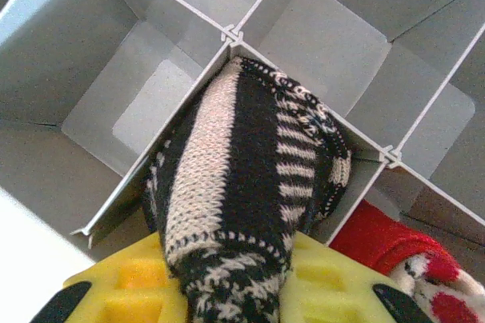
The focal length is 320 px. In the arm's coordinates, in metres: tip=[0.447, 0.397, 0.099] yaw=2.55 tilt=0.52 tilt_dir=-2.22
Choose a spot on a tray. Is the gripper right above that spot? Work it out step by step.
Tray: pixel (93, 47)
Spot straight below the gripper: (231, 247)
Offset right in the image ≈ -0.065 m
Offset up in the image ≈ 0.078 m
Image right, in the arm's axes = (cos(yaw), sin(yaw)) = (cos(2.55), sin(2.55)) = (-0.830, 0.558)
Image up, in the arm's axes = (-sin(yaw), cos(yaw)) = (-0.558, -0.830)
Move = offset right × image right + offset up × image up = -0.065 × (-0.830, 0.558) + 0.078 × (-0.558, -0.830) = (0.010, -0.101) m
Target = tip + move = (0.447, 0.397) + (0.010, -0.101) = (0.457, 0.296) m
Distance to move = √(0.010² + (-0.101)²) = 0.101 m
Lined up (within 0.02 m)? 0.101 ≥ 0.02, so no
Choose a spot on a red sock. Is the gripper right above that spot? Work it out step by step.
Red sock: pixel (377, 240)
Spot straight below the gripper: (231, 247)
Offset right in the image ≈ 0.044 m
Offset up in the image ≈ 0.002 m
Image right, in the arm's axes = (cos(yaw), sin(yaw)) = (cos(2.55), sin(2.55)) = (-0.830, 0.558)
Image up, in the arm's axes = (-sin(yaw), cos(yaw)) = (-0.558, -0.830)
Move = offset right × image right + offset up × image up = 0.044 × (-0.830, 0.558) + 0.002 × (-0.558, -0.830) = (-0.038, 0.023) m
Target = tip + move = (0.447, 0.397) + (-0.038, 0.023) = (0.409, 0.420) m
Distance to move = √((-0.038)² + 0.023²) = 0.044 m
Lined up (within 0.02 m)? 0.044 ≥ 0.02, so no
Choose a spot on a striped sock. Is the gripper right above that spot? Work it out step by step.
Striped sock: pixel (245, 183)
Spot straight below the gripper: (231, 247)
Offset right in the image ≈ 0.002 m
Offset up in the image ≈ 0.022 m
Image right, in the arm's axes = (cos(yaw), sin(yaw)) = (cos(2.55), sin(2.55)) = (-0.830, 0.558)
Image up, in the arm's axes = (-sin(yaw), cos(yaw)) = (-0.558, -0.830)
Move = offset right × image right + offset up × image up = 0.002 × (-0.830, 0.558) + 0.022 × (-0.558, -0.830) = (-0.014, -0.017) m
Target = tip + move = (0.447, 0.397) + (-0.014, -0.017) = (0.433, 0.380) m
Distance to move = √((-0.014)² + (-0.017)²) = 0.022 m
Lined up (within 0.02 m)? 0.022 ≥ 0.02, so no
